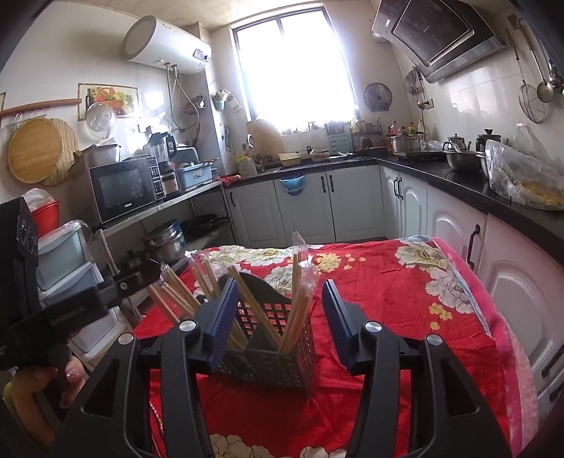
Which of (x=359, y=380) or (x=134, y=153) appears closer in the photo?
(x=359, y=380)

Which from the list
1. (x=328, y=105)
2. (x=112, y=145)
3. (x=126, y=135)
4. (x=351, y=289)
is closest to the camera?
(x=351, y=289)

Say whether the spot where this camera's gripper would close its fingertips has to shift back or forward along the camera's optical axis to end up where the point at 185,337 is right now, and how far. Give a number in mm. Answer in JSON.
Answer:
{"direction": "back", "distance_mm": 59}

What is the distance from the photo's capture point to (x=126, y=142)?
1.146 m

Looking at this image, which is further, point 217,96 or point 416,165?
point 217,96

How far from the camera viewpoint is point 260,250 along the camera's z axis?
0.678 meters

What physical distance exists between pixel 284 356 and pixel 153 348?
0.167 metres

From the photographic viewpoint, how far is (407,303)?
0.329m

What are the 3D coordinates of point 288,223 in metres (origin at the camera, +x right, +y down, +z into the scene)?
(0.067, -0.067, 1.766)

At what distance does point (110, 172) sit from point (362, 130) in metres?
1.971

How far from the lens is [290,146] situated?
6.764ft

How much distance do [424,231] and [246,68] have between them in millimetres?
2393

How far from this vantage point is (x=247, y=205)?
69.99 inches

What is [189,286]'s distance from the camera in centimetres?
55.6

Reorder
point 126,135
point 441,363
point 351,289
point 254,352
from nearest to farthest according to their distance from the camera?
1. point 441,363
2. point 254,352
3. point 351,289
4. point 126,135

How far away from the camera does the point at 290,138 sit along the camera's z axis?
2.041m

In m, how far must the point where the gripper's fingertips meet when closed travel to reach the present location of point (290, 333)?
0.079

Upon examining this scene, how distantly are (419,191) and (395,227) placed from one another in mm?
565

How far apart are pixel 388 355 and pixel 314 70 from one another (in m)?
2.461

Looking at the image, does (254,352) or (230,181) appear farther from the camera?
(230,181)

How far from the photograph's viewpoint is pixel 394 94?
62.11 inches

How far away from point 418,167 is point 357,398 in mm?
859

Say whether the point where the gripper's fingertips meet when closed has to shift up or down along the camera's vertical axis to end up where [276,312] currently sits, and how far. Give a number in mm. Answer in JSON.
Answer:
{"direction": "down", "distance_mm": 70}

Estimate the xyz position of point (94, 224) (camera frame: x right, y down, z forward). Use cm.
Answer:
(-83.1, -3.2, 70.0)

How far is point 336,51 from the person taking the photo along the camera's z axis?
1.632 meters

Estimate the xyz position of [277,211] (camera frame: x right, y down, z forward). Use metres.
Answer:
(-0.019, -0.165, 1.740)

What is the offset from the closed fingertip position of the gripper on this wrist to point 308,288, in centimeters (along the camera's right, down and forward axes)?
(2.0, 0.6, 2.8)
